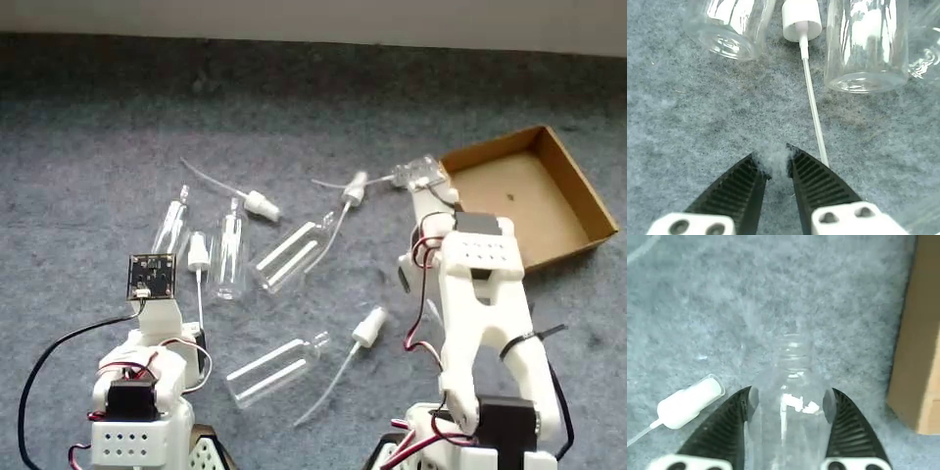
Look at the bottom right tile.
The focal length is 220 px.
range to point x=876, y=246 - 13.8 cm.
the cardboard box @ x=921, y=333 depth estimate - 12.8 cm.
sensor-to-point x=778, y=246 distance - 13.6 cm.
depth reading for point x=791, y=298 - 14.5 cm.
depth to point x=674, y=266 - 13.7 cm.
range point x=674, y=266 to the cardboard box @ x=921, y=333 - 15.4 cm.
depth reading for point x=730, y=304 - 14.5 cm.
depth to point x=858, y=290 - 14.5 cm.
